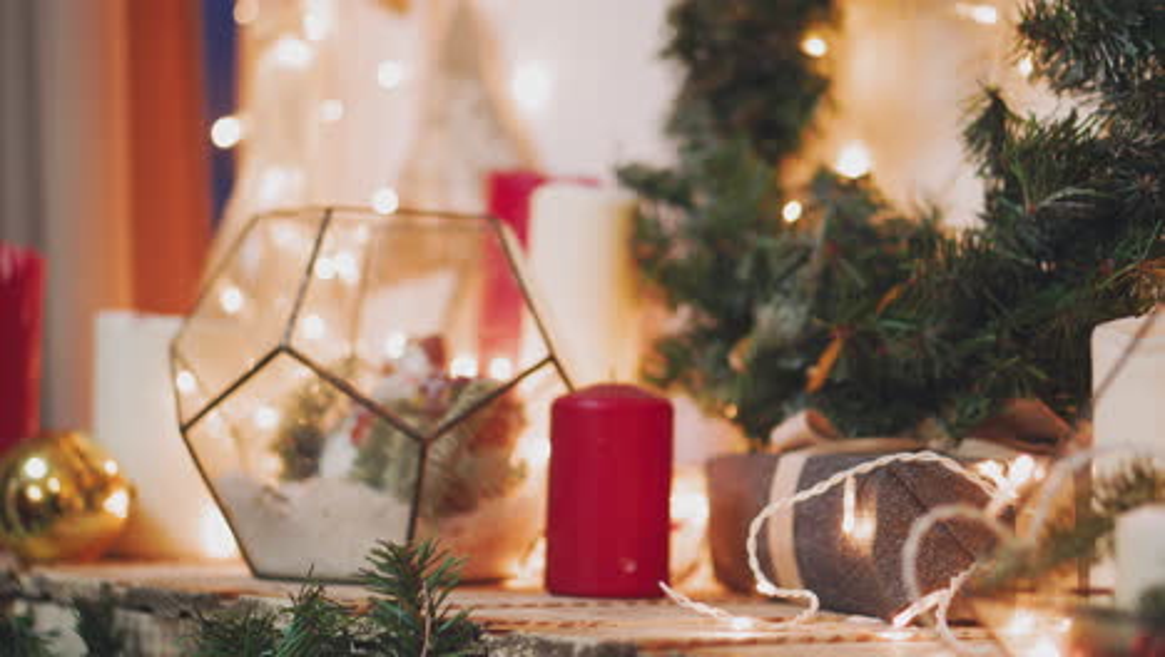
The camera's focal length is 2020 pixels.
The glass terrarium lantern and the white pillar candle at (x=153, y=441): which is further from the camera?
The white pillar candle
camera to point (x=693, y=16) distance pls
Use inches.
Around 47.7 in
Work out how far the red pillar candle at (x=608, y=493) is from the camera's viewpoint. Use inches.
Around 38.1 in
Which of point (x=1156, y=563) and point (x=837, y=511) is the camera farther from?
Point (x=837, y=511)
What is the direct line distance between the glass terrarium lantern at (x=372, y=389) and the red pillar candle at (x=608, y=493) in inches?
Around 5.1 in
